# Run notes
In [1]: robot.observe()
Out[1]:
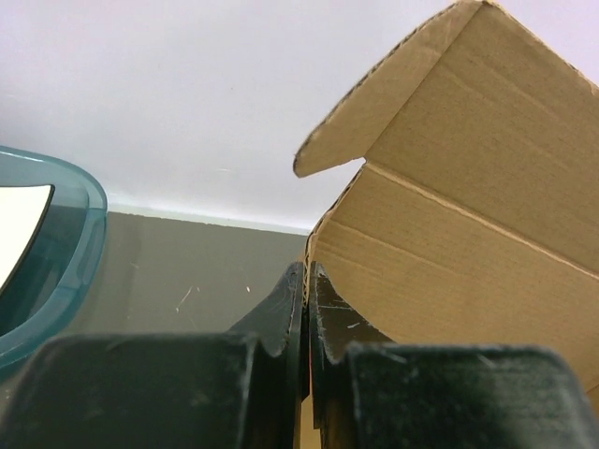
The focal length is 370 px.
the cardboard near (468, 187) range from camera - 16 centimetres
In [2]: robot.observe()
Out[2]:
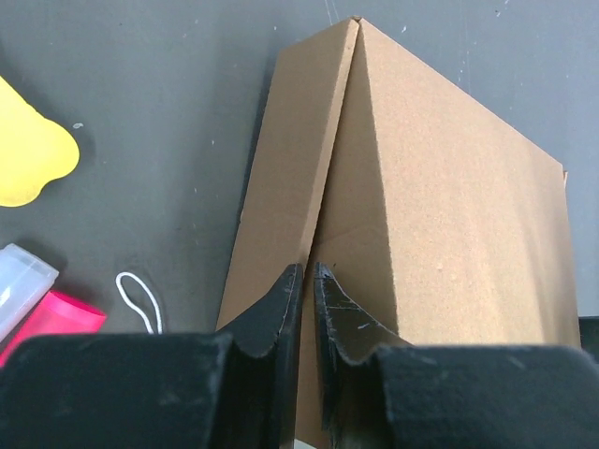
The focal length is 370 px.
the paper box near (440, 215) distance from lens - 17 centimetres
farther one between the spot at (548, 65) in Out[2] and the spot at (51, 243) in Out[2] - The spot at (548, 65) in Out[2]
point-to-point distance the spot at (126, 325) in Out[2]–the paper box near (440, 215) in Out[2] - 16 centimetres
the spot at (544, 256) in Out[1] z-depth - 19 centimetres
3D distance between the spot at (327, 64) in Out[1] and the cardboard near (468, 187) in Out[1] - 35 centimetres
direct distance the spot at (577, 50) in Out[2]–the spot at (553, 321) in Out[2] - 41 centimetres
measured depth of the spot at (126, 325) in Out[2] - 18 centimetres
